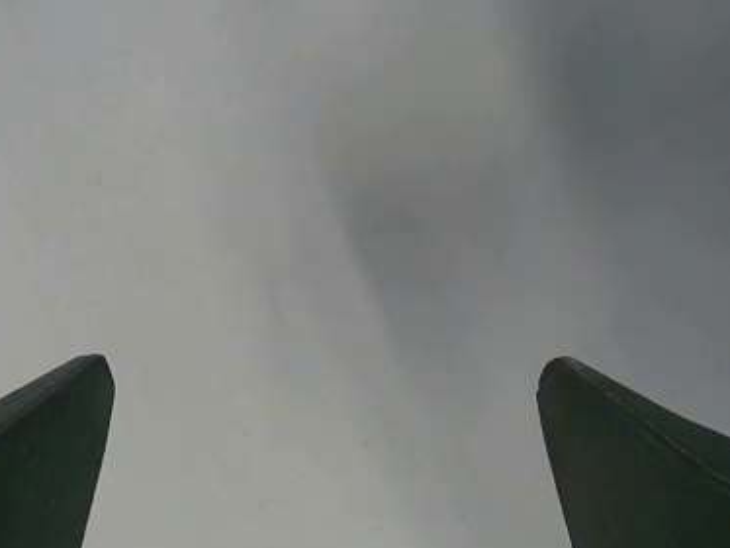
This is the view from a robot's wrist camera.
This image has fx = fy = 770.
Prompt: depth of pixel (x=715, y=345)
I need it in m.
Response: About 0.166 m.

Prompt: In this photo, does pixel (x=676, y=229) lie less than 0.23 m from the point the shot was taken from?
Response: Yes.

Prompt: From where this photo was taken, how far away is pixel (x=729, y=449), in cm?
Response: About 9.7 cm.

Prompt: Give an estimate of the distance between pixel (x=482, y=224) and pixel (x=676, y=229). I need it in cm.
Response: About 4.4 cm.

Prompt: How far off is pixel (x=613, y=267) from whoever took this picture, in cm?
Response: About 17.4 cm.

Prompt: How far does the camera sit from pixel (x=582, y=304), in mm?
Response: About 180 mm.

